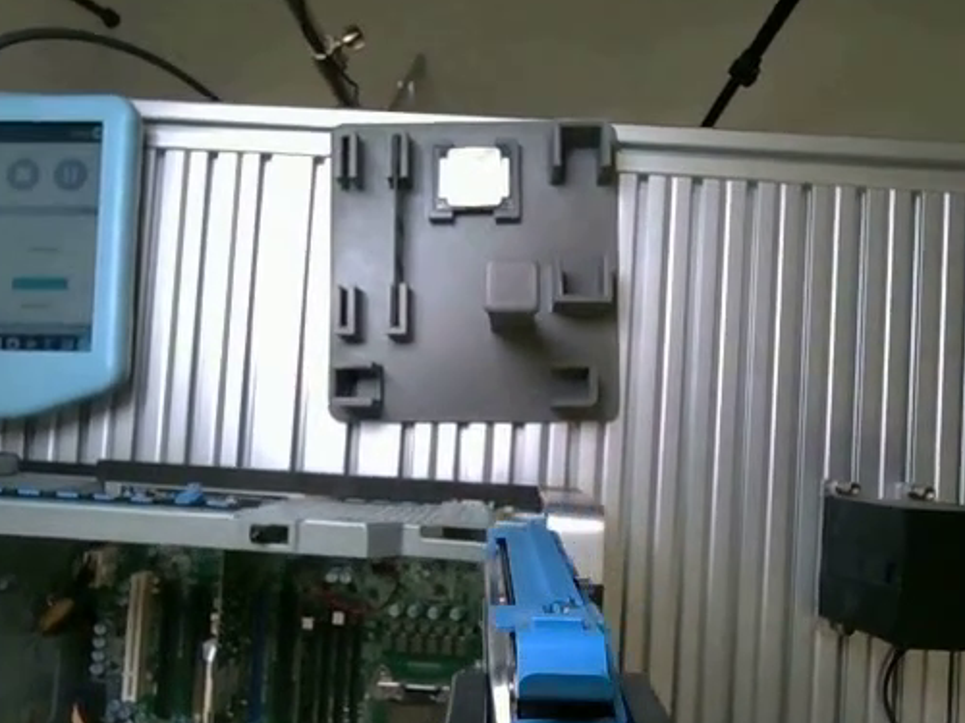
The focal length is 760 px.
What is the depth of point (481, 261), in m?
0.546
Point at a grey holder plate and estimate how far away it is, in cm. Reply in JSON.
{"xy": [471, 230], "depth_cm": 54.7}
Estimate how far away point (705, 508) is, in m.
0.544
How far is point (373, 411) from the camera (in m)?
0.543
